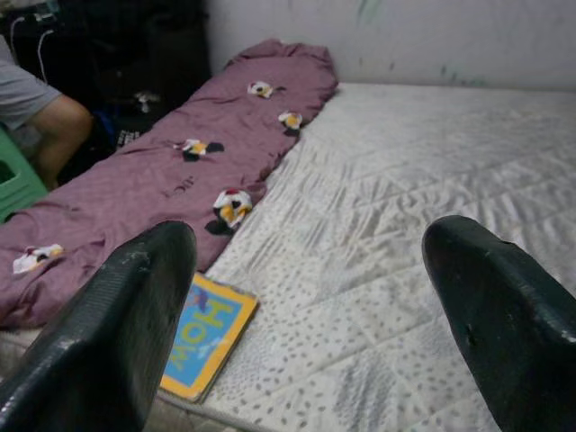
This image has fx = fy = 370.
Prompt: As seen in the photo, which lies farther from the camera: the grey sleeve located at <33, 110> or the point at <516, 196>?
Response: The grey sleeve located at <33, 110> is farther.

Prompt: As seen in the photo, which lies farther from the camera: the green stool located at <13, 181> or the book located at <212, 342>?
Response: The green stool is farther.

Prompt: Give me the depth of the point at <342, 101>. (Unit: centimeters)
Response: About 127 centimeters.

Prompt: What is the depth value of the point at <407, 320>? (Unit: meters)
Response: Roughly 0.50 meters from the viewpoint.

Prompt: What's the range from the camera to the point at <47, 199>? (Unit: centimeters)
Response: The depth is 81 centimeters.

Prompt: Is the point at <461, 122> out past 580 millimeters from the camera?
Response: Yep

